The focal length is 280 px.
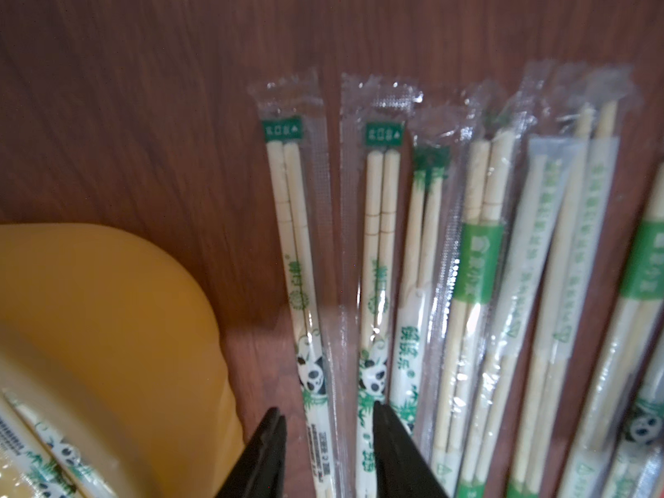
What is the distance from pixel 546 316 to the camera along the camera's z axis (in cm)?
10.8

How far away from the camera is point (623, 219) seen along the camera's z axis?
0.094 metres

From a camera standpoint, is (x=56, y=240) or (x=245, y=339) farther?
(x=245, y=339)

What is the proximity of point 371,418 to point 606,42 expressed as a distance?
0.147 metres

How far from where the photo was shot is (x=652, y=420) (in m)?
0.121

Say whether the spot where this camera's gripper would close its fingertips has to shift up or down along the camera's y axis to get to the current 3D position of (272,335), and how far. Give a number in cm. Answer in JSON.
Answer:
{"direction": "up", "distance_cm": 1.8}

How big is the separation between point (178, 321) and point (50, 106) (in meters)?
0.077

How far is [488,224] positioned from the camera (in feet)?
0.315

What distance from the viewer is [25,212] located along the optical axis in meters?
0.103

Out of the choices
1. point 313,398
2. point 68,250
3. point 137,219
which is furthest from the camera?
point 313,398

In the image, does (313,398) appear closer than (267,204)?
No

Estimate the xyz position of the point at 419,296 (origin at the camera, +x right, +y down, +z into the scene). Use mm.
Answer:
(33, 17, 105)

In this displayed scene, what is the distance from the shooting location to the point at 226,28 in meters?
0.081

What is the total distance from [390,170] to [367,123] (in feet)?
0.051

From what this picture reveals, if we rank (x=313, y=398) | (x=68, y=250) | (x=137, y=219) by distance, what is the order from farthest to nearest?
1. (x=313, y=398)
2. (x=137, y=219)
3. (x=68, y=250)

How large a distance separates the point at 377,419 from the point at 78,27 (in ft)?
0.478

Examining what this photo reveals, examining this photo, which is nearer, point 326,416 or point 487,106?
point 487,106

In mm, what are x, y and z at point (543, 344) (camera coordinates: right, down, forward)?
(86, 36, 112)

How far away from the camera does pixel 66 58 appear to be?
8.6 cm

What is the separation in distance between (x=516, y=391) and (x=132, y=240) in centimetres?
16.6

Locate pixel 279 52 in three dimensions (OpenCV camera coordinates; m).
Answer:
(-0.016, -0.054, 0.083)

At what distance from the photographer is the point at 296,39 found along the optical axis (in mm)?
81

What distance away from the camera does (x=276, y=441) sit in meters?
0.073

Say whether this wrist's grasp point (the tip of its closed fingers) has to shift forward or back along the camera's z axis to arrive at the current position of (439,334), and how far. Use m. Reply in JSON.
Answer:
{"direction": "forward", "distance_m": 0.018}

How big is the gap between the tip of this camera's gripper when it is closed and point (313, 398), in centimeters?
3.1

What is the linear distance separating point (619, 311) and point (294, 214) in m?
0.128

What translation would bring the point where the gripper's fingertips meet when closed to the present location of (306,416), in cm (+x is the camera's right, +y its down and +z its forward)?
(-1.3, 2.1, 3.3)
